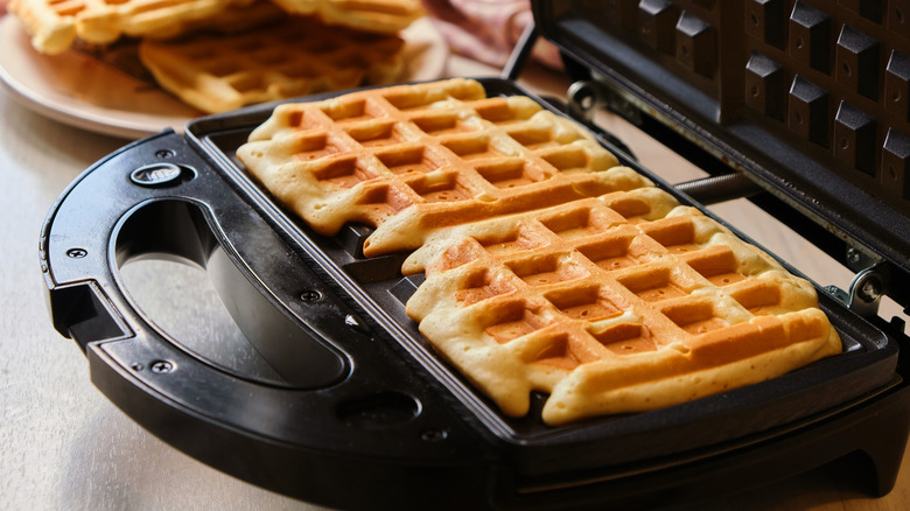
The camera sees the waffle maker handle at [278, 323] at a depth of 56.0 cm.
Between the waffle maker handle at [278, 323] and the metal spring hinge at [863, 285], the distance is 20.6 cm.
